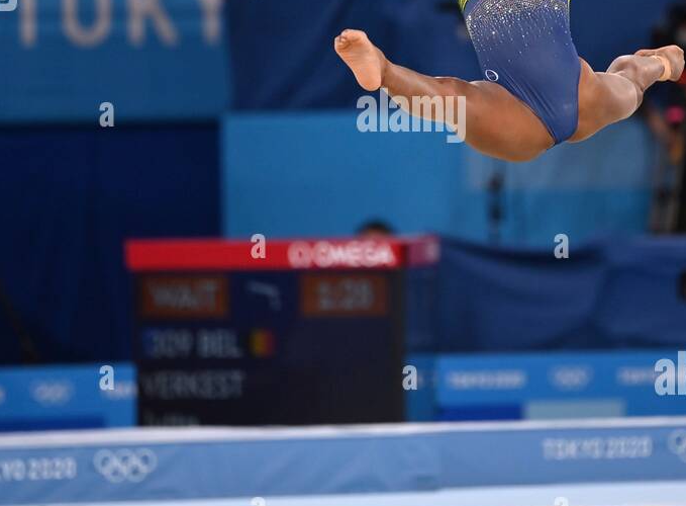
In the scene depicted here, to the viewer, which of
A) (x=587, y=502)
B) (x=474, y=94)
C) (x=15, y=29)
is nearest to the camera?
(x=474, y=94)

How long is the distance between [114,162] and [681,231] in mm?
3611

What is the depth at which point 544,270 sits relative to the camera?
9.79 m

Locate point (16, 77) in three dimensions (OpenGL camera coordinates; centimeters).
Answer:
(-197, 106, -1132)

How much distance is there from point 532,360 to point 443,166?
1.26 m

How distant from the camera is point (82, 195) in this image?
11453 mm

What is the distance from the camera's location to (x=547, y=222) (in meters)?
10.3

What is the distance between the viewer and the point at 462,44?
391 inches

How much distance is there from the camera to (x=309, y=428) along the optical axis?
8276 mm

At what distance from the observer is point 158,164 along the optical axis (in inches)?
459

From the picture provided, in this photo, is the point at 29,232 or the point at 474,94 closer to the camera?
the point at 474,94

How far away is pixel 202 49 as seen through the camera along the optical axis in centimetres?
1151

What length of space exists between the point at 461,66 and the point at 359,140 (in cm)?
77

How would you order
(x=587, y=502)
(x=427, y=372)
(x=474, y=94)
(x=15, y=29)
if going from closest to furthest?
1. (x=474, y=94)
2. (x=587, y=502)
3. (x=427, y=372)
4. (x=15, y=29)

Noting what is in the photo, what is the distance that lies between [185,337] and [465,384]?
1784mm

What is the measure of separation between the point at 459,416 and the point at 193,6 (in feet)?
10.7

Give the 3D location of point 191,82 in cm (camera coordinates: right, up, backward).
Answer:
(-93, 105, -1152)

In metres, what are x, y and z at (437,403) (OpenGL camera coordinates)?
(0.49, -0.77, -9.61)

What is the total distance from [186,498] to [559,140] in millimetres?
2996

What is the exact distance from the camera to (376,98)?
10.1 metres

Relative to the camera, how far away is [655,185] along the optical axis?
33.6ft

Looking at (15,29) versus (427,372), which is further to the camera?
(15,29)

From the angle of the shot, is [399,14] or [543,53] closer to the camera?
[543,53]
